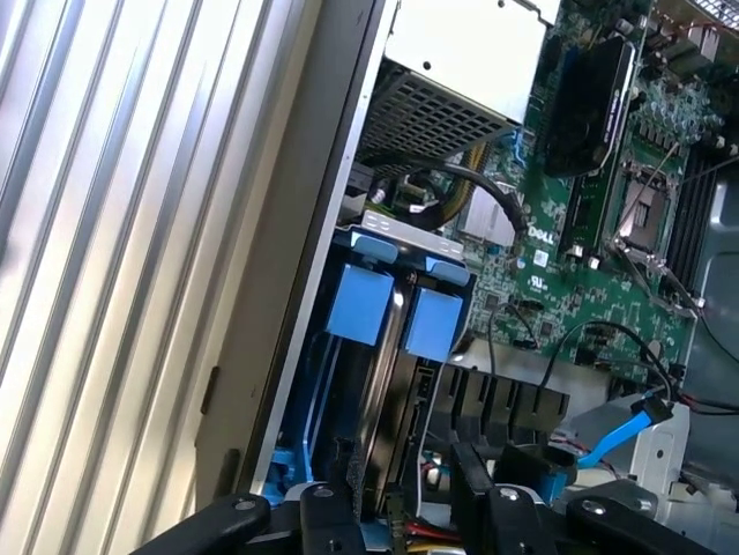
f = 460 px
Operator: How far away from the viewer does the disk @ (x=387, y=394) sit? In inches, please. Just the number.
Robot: 7.1
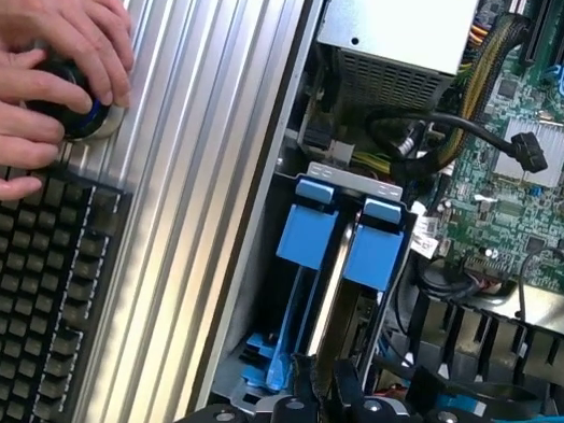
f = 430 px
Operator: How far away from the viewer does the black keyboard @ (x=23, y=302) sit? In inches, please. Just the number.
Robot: 14.3
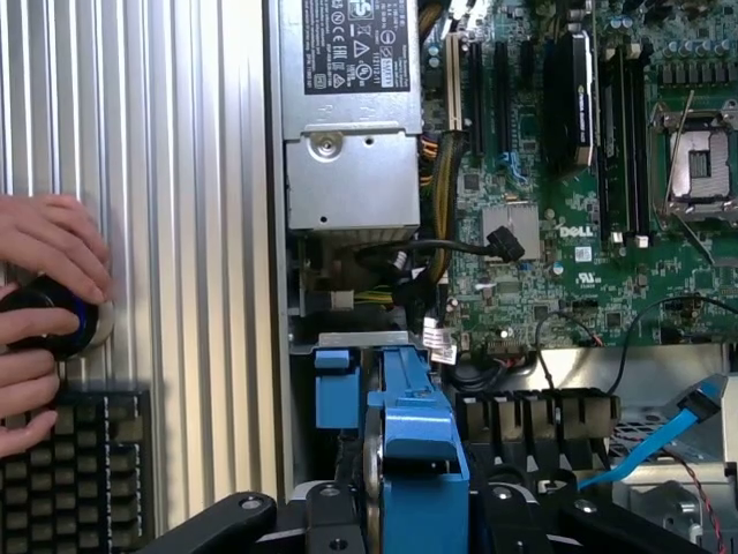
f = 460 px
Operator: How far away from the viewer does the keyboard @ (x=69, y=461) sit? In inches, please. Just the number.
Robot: 13.8
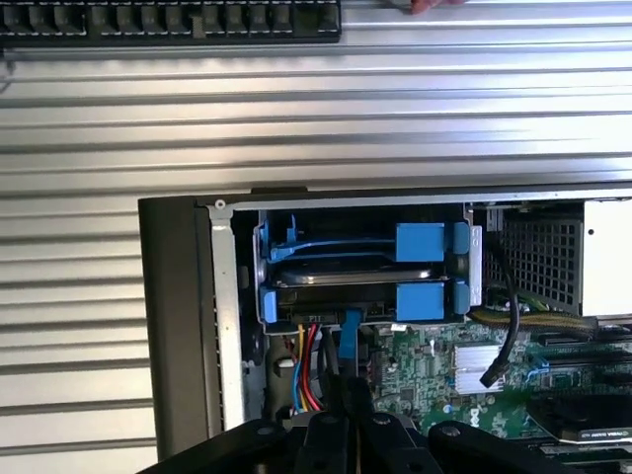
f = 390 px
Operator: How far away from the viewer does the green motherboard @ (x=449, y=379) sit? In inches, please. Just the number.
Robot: 14.3
